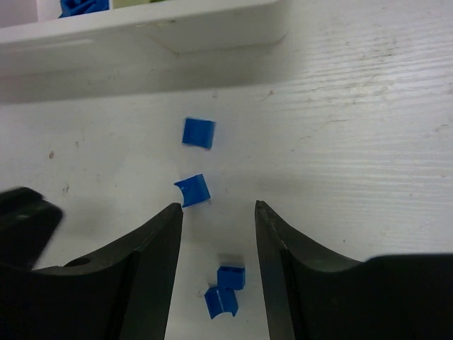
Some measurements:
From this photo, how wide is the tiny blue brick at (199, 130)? 1.8cm
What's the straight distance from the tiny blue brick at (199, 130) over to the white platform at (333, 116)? 7.5cm
